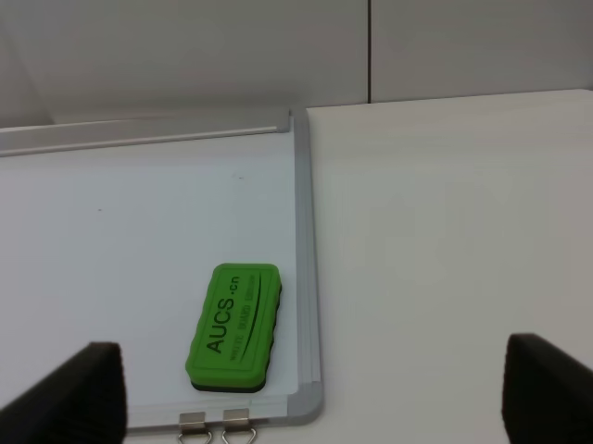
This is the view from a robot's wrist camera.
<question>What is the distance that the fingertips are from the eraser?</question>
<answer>about 31.1 cm</answer>
